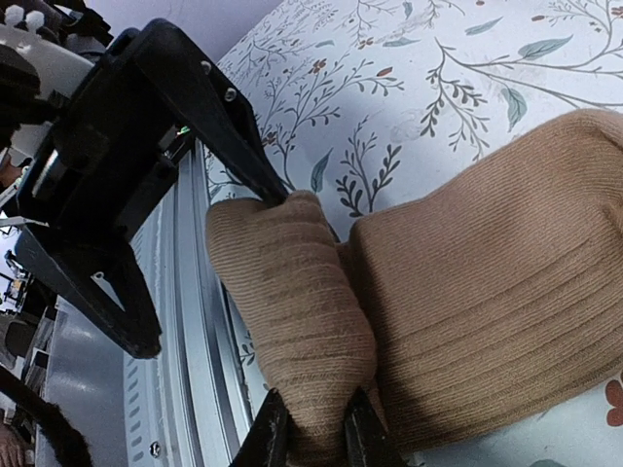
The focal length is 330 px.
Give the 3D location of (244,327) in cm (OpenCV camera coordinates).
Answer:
(-3.4, 4.8, 15.8)

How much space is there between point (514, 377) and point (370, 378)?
3.9 cm

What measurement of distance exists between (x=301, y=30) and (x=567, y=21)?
0.928ft

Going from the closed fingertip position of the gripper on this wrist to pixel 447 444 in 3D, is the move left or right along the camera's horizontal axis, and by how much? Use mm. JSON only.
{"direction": "right", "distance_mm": 37}

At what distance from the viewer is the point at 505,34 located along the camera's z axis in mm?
136

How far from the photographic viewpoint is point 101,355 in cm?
26.3

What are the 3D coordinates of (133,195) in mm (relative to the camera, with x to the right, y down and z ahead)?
(-89, -18, 148)

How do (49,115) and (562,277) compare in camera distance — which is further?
(49,115)

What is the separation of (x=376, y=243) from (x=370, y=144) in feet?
0.232

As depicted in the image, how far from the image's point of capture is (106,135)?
0.115 meters

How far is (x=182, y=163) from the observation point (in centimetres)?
34.2

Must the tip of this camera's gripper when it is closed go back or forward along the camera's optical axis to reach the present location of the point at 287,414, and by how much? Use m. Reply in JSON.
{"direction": "back", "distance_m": 0.020}

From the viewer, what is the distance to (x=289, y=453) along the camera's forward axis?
0.197ft

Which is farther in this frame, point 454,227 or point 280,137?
point 280,137

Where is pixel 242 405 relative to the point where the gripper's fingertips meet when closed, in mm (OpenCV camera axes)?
(-33, 26, 41)

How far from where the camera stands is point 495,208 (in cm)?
9.4

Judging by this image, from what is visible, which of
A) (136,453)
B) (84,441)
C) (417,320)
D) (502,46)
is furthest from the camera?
(84,441)

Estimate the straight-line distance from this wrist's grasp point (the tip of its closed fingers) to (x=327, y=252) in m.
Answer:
0.046

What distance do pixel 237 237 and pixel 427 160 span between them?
3.39 inches

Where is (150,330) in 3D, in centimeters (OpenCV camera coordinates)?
(-6.6, 4.0, 12.0)

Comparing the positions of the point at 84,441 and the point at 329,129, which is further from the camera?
the point at 84,441

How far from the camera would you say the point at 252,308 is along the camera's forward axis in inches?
3.76

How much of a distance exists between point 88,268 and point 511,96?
0.673ft

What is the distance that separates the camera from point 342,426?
7.1cm

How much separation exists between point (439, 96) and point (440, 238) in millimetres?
85

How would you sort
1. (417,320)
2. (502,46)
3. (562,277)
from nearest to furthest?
(562,277) → (417,320) → (502,46)

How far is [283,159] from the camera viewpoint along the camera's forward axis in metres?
0.207
